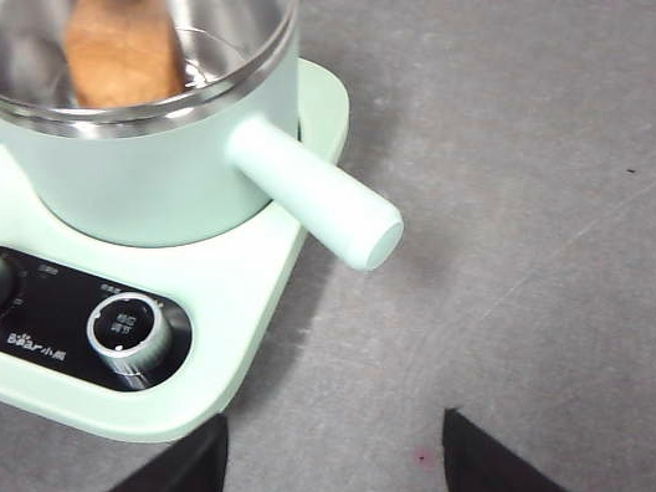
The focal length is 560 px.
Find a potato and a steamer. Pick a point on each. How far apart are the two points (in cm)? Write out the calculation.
Potato: at (121, 56), depth ≈ 24.4 cm
Steamer: at (150, 174), depth ≈ 24.8 cm
Gap in the image plane ≈ 5.2 cm
Depth gap = 24.8 − 24.4 = 0.4 cm
Straight-line distance = √(gap in the image plane² + depth gap²) = √(5.2² + 0.4²) = 5.2 cm
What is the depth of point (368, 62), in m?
0.460
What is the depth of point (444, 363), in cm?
33.1
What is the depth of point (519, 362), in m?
0.333
